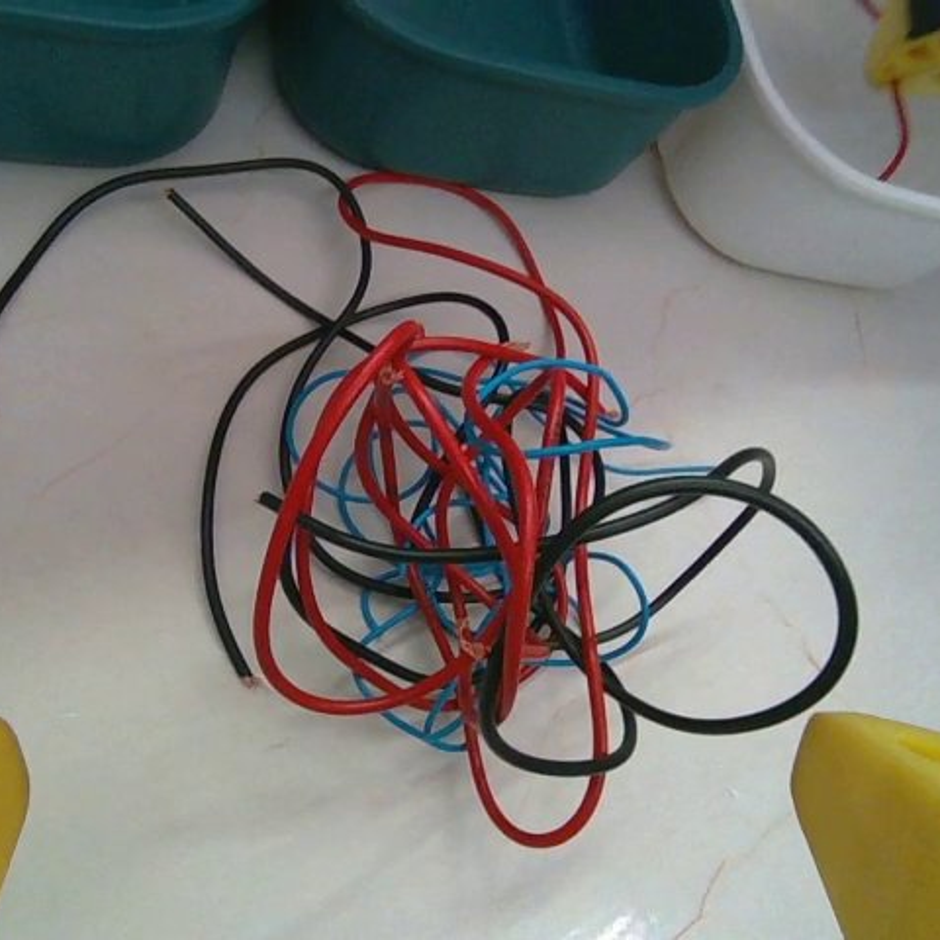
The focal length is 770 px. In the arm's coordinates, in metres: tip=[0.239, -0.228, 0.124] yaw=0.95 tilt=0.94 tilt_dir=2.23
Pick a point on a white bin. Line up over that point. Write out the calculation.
White bin: pixel (786, 214)
Where the gripper would land: (244, 793)
Error right in the picture ≈ 0.178 m
Error up in the picture ≈ 0.200 m
Picture right, in the arm's axes = (cos(yaw), sin(yaw)) = (cos(0.95), sin(0.95)) = (0.582, 0.813)
Picture up, in the arm's axes = (-sin(yaw), cos(yaw)) = (-0.813, 0.582)
Move = error right × picture right + error up × picture up = 0.178 × (0.582, 0.813) + 0.200 × (-0.813, 0.582) = (-0.059, 0.261) m
Goal = tip + move = (0.239, -0.228) + (-0.059, 0.261) = (0.180, 0.033) m
Distance to move = √((-0.059)² + 0.261²) = 0.268 m
Already lined up (within 0.02 m)? 0.268 ≥ 0.02, so no
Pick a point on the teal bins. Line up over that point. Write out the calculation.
Teal bins: pixel (512, 91)
Where the gripper would land: (244, 793)
Error right in the picture ≈ 0.053 m
Error up in the picture ≈ 0.193 m
Picture right, in the arm's axes = (cos(yaw), sin(yaw)) = (cos(0.95), sin(0.95)) = (0.582, 0.813)
Picture up, in the arm's axes = (-sin(yaw), cos(yaw)) = (-0.813, 0.582)
Move = error right × picture right + error up × picture up = 0.053 × (0.582, 0.813) + 0.193 × (-0.813, 0.582) = (-0.126, 0.155) m
Goal = tip + move = (0.239, -0.228) + (-0.126, 0.155) = (0.113, -0.073) m
Distance to move = √((-0.126)² + 0.155²) = 0.200 m
Already lined up (within 0.02 m)? 0.200 ≥ 0.02, so no
